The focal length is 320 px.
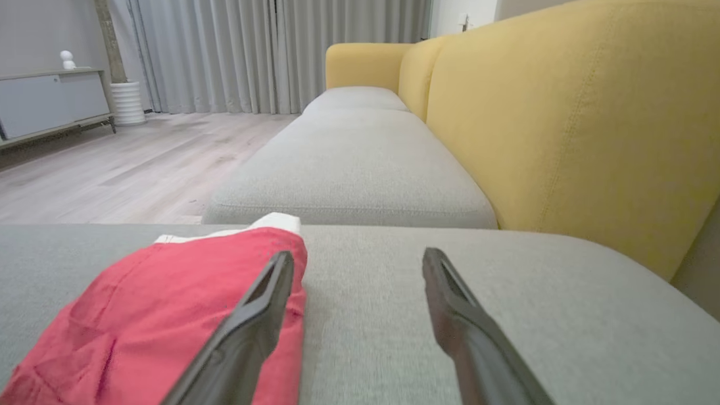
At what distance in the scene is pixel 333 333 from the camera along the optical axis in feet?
0.76

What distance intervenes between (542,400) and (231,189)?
2.040 ft

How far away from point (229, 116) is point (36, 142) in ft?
5.11

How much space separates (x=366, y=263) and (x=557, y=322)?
0.17 metres

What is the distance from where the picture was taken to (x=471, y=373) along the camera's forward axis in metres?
0.07

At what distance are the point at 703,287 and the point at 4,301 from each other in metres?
0.93

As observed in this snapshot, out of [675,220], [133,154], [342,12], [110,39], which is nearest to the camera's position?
[675,220]

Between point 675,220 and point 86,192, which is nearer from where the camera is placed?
point 675,220

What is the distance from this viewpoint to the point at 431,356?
0.22m

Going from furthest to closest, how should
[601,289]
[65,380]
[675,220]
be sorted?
[675,220] → [601,289] → [65,380]

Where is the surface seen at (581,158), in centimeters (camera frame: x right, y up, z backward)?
(32.7, 6.5, -48.7)

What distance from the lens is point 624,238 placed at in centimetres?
52.5

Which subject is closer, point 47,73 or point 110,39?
point 47,73

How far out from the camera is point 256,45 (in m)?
3.36

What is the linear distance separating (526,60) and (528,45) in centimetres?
3.1

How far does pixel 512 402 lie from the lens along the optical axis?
0.06 metres

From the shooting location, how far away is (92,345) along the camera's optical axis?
173 mm

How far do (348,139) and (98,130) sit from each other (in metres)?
2.89

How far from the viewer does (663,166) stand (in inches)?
18.70

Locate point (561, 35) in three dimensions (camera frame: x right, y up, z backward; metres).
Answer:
(0.308, 0.255, -0.515)

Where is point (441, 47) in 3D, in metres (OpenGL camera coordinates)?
(0.348, 0.659, -1.453)

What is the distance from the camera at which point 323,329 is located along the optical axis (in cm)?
23.5

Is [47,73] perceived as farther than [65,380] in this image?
Yes
